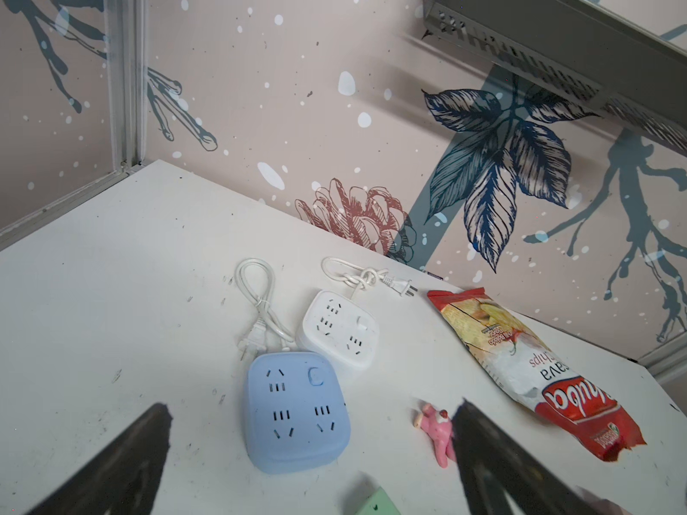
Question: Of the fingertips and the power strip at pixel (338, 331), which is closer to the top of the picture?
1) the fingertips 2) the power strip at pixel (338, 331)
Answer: 2) the power strip at pixel (338, 331)

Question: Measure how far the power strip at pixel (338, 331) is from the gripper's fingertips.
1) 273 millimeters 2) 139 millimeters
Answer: 1) 273 millimeters

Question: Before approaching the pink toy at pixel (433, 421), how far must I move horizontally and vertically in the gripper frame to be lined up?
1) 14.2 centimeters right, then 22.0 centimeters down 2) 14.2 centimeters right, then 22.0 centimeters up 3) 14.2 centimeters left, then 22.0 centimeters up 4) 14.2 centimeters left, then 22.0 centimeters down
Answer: 1) 14.2 centimeters right, then 22.0 centimeters down

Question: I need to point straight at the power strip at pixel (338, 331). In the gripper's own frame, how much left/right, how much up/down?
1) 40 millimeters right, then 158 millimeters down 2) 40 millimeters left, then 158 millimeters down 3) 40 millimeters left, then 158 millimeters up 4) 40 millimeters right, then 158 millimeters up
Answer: 1) 40 millimeters right, then 158 millimeters down

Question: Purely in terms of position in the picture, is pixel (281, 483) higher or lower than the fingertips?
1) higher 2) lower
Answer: 2) lower

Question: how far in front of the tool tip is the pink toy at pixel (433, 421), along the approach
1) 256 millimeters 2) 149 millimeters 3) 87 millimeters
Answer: 2) 149 millimeters

